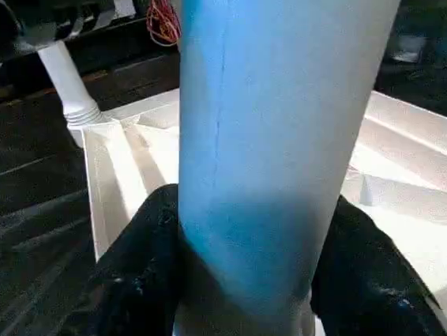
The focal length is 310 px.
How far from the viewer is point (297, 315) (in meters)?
0.081

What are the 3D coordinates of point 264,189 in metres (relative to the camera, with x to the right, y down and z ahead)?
(0.009, 0.005, 0.065)

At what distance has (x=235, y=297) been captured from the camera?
0.074 metres

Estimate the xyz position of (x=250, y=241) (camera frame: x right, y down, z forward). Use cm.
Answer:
(0.6, 1.6, 6.9)

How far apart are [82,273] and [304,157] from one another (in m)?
0.257

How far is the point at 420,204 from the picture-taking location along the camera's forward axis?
247 millimetres

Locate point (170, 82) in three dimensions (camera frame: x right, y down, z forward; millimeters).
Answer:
(-109, -174, 640)

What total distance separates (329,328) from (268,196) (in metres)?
0.040

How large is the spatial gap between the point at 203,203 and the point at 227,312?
0.097ft

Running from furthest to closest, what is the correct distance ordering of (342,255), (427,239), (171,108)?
(171,108) > (427,239) > (342,255)

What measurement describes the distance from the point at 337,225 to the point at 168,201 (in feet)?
0.148

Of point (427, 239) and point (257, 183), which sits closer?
point (257, 183)

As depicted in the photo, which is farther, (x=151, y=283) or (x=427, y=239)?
(x=427, y=239)

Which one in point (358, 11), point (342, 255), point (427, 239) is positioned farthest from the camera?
point (427, 239)

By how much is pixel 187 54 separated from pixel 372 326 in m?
0.069

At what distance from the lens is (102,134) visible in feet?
1.323

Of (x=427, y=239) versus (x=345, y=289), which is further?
(x=427, y=239)

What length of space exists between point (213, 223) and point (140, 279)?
1.9 centimetres

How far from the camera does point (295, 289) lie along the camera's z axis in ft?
0.252

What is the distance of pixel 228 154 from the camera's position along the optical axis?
0.064 meters

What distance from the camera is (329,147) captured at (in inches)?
2.51

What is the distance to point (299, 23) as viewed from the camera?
2.10 inches

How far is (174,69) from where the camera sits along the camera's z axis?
27.98 inches
